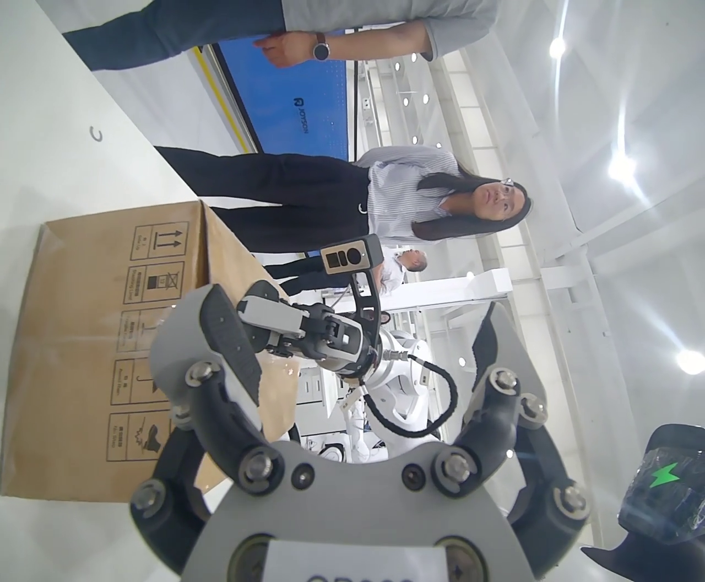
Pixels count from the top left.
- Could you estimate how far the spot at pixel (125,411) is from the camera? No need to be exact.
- 0.17 m.
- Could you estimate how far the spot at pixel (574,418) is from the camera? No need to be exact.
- 4.29 m.
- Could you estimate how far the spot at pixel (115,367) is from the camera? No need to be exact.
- 0.18 m.
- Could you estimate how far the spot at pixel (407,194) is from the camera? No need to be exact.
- 1.00 m.
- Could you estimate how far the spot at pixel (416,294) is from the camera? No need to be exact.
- 5.32 m.
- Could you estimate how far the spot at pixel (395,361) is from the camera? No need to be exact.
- 0.31 m.
